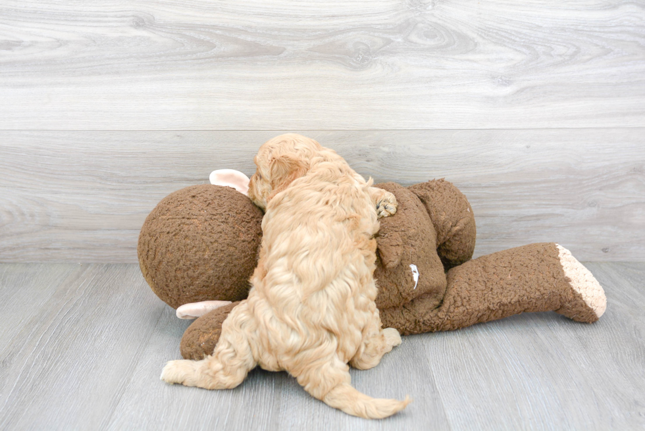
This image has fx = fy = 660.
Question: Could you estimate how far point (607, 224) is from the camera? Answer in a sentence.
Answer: I'd estimate 37.0 inches.

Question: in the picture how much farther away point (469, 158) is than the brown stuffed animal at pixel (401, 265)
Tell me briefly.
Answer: 5.7 inches.

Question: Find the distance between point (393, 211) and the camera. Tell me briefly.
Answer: Depth: 30.2 inches.

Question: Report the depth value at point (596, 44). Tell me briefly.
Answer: 33.6 inches from the camera.

